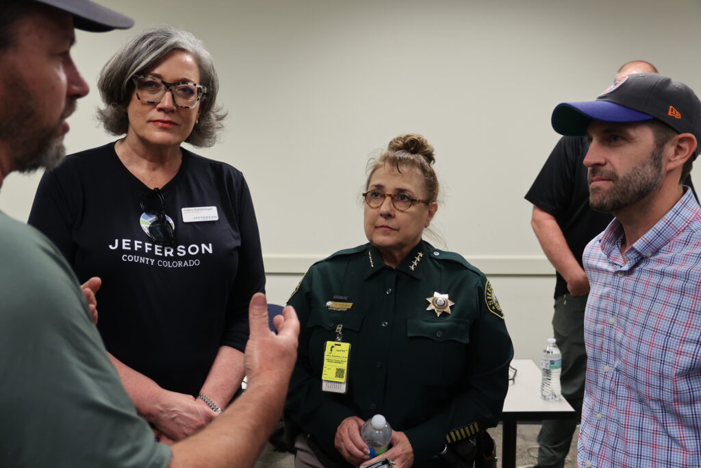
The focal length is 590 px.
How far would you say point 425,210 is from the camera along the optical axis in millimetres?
1983

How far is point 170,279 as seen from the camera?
157 cm

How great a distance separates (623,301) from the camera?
149 centimetres

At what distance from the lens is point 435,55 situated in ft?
12.5

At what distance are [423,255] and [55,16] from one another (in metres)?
1.37

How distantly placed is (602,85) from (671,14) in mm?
609

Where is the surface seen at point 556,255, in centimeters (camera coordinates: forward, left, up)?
(276, -97, -10)

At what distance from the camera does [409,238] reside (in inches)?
76.3

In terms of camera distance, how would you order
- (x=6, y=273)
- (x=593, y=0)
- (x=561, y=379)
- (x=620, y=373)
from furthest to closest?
(x=593, y=0) → (x=561, y=379) → (x=620, y=373) → (x=6, y=273)

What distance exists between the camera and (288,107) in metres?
3.90

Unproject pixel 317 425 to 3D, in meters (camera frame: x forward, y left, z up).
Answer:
(1.82, 0.10, -0.59)

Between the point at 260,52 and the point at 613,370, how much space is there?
3076 millimetres

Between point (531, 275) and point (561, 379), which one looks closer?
point (561, 379)

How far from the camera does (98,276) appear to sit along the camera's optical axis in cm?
153

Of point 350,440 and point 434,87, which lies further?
point 434,87

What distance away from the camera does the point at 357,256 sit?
202 centimetres

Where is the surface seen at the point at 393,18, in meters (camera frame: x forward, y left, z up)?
(3.80, -0.28, 1.39)

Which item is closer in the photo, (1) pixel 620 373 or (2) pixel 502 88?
(1) pixel 620 373

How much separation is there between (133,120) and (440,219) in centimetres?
257

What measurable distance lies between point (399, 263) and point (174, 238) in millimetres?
735

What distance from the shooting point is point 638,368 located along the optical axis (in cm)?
141

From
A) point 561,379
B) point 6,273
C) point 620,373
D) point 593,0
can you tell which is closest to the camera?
point 6,273

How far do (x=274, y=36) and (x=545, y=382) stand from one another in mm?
2695
